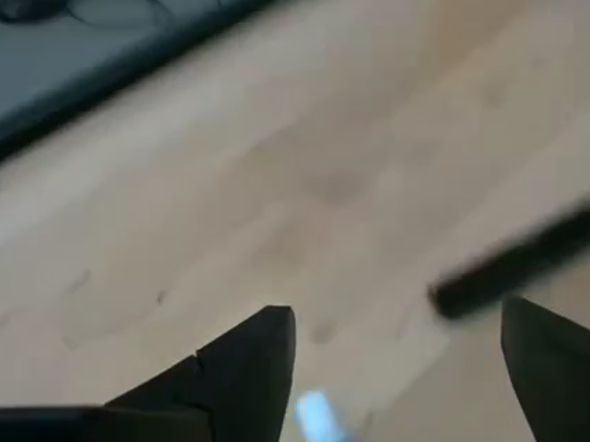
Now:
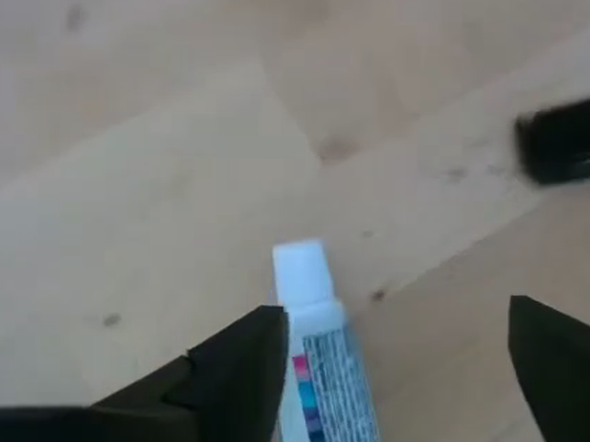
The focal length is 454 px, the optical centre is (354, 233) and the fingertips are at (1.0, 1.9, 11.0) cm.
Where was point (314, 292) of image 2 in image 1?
[325, 427]
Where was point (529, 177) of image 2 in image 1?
[443, 318]
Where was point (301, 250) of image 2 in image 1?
[313, 397]
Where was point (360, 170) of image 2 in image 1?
[342, 342]
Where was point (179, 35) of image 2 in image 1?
[221, 290]
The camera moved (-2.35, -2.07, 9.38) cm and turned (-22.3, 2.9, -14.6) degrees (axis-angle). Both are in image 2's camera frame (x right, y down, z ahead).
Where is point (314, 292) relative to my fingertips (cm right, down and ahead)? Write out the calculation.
Same point in image 1: (325, 427)
Lens distortion: small
Without the rotation = (325, 427) rotated by (22.3, -2.9, 14.6) degrees = (282, 227)
Disparity in y = 227 − 292 = -65 px
Pixels from centre = 227 − 233 = -6 px
Depth = (focal length × move down − pixels from centre × move ahead) ÷ disparity = (454 × (-2.07) − (-6) × 9.38) ÷ (-65) = (-939.78 − (-56.28)) ÷ (-65) = -883.5 ÷ (-65) = 13.6 cm
Right of the camera = (x − centre x) × depth ÷ focal length = (314 − 354) × 13.6 ÷ 454 = -1.2 cm
Down from the camera = (y − centre y) × depth ÷ focal length = (292 − 233) × 13.6 ÷ 454 = 1.8 cm
Offset = (right, down, depth) − fingertips = (-1.2, 1.8, 13.6) − (1.0, 1.9, 11.0) = (-2.2, -0.1, 2.6) cm
Between the fingers? no
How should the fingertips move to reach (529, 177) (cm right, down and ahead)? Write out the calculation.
Same point in image 1: (443, 318)
Lens distortion: small
Without the rotation = (443, 318) rotated by (22.3, -2.9, 14.6) degrees = (418, 158)
Disparity in x = 418 − 529 = -111 px
Pixels from centre = 418 − 354 = 64 px
Depth = (focal length × move right − pixels from centre × move ahead) ÷ disparity = (454 × (-2.35) − 64 × 9.38) ÷ (-111) = (-1066.9 − 600.32) ÷ (-111) = -1667.22 ÷ (-111) = 15.0 cm
Right of the camera = (x − centre x) × depth ÷ focal length = (529 − 354) × 15.0 ÷ 454 = 5.8 cm
Down from the camera = (y − centre y) × depth ÷ focal length = (177 − 233) × 15.0 ÷ 454 = -1.9 cm
Offset = (right, down, depth) − fingertips = (5.8, -1.9, 15.0) − (1.0, 1.9, 11.0) = (4.8, -3.8, 4.0) cm
Between the fingers? no
